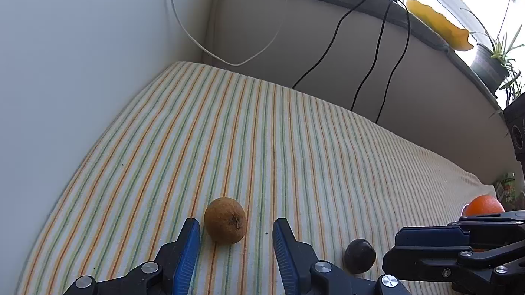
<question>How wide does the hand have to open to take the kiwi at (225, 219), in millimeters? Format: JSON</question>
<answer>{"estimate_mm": 24}</answer>
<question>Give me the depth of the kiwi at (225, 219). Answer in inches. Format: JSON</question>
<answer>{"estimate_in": 4.8}</answer>
